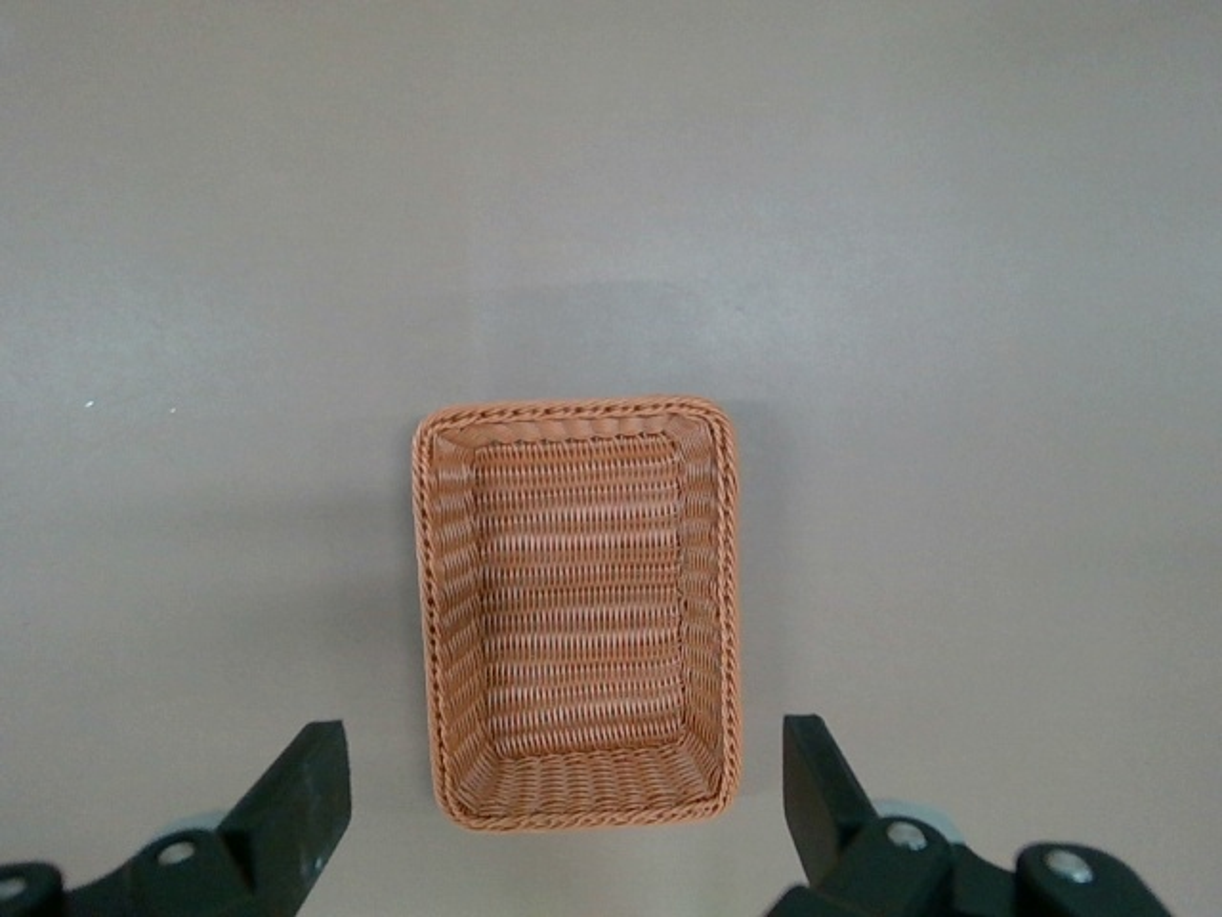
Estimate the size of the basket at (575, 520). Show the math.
Physical size ~ 33.1 cm
Edge pixels: (571, 402), (588, 825)
Size in pixels = sqrt((588 - 571)**2 + (825 - 402)**2) = 423 px
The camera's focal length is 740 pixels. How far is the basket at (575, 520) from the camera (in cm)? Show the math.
Depth = focal length * physical size / size in pixels = 740 * 33.1 / 423 = 57.9 cm
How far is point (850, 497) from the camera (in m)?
0.624
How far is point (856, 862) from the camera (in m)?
0.100
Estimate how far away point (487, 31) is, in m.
0.580
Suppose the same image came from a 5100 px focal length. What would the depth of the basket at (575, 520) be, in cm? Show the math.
Depth = focal length * physical size / size in pixels = 5100 * 33.1 / 423 = 399.1 cm
